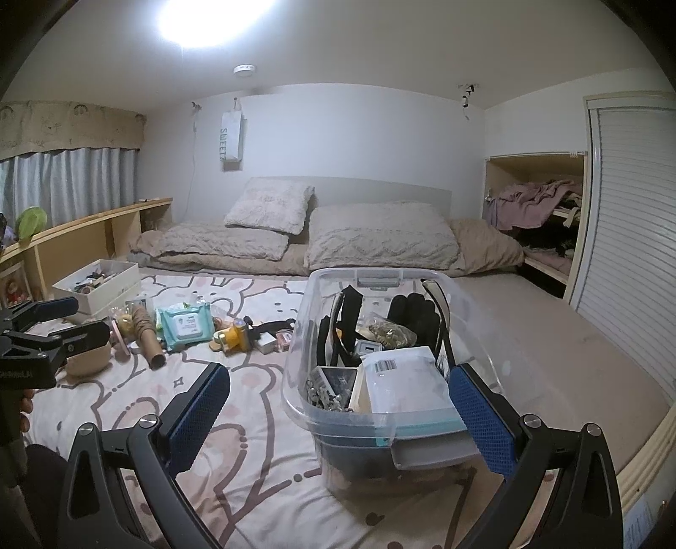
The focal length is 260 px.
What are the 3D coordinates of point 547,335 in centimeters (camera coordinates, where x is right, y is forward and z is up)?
(61.3, 58.8, -13.0)

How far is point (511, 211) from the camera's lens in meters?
1.079

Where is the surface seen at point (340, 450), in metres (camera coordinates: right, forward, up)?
(-0.001, 0.204, -0.143)

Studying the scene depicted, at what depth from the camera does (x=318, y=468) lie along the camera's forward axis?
30.6 cm

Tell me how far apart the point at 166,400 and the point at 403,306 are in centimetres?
50.4

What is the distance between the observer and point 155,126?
112.1cm

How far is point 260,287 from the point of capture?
2.979 feet

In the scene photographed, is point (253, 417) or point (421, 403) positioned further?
point (253, 417)

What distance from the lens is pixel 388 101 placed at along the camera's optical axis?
115.9 cm

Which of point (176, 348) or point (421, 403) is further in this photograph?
point (176, 348)

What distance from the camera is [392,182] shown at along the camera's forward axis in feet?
4.415

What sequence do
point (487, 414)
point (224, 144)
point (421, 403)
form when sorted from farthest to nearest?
point (224, 144), point (421, 403), point (487, 414)

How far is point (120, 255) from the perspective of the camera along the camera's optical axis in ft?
3.562

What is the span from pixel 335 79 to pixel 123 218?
137.7cm

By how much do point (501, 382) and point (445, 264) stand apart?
0.859 metres

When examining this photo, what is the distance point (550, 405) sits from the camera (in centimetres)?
35.7

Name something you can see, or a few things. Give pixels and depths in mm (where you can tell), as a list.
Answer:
- white labelled pouch (402, 375): 277 mm
- black glove (416, 315): 498 mm
- slipper (86, 359)
- clear plastic storage bin (298, 405)
- small dark box (338, 378): 282 mm

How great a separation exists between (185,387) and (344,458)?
380 millimetres
